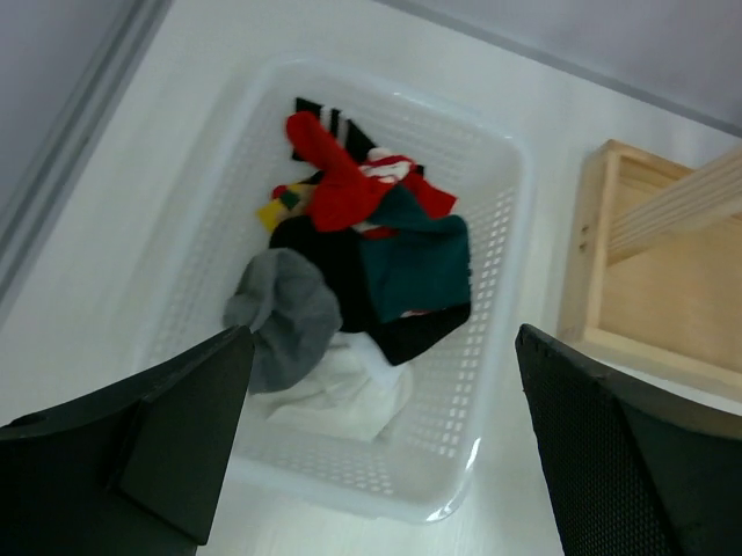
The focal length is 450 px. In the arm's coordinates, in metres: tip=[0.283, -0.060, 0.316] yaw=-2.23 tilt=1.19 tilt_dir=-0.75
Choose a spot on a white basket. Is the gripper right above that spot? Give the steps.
White basket: pixel (408, 475)
Going straight down, the gripper lands at: (321, 390)
Offset right in the image ≈ 0.071 m
Offset up in the image ≈ -0.070 m
Image right, in the arm's axes = (cos(yaw), sin(yaw)) = (cos(-2.23), sin(-2.23)) = (-0.612, -0.790)
Image up, in the arm's axes = (-sin(yaw), cos(yaw)) = (0.790, -0.612)
Move = offset right · image right + offset up · image up = 0.071 · (-0.612, -0.790) + (-0.070) · (0.790, -0.612) = (-0.099, -0.013) m
New position = tip + move = (0.283, -0.060) + (-0.099, -0.013) = (0.184, -0.073) m
Distance to move = √((-0.099)² + (-0.013)²) = 0.100 m
Lined up (within 0.02 m)? 0.100 ≥ 0.02, so no
